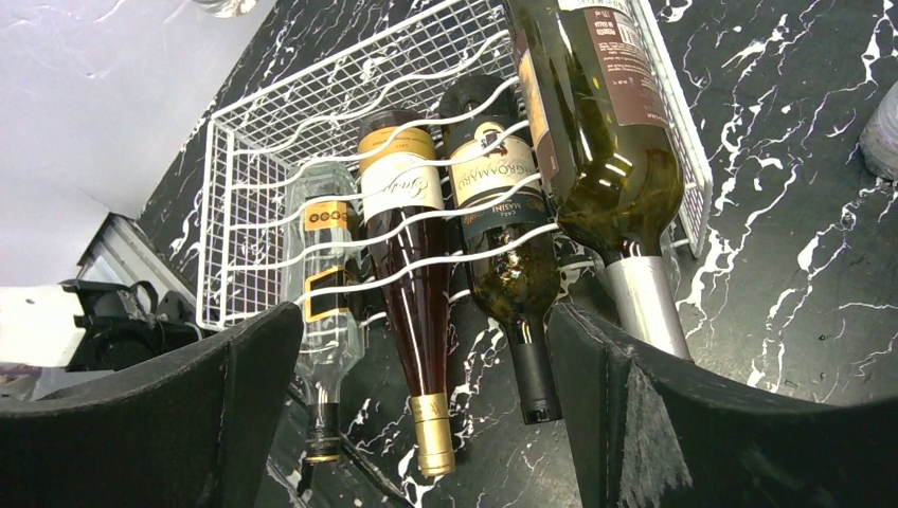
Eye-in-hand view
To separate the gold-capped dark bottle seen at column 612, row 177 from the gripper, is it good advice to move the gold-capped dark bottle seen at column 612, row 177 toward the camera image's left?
no

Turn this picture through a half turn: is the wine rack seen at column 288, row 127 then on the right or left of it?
right

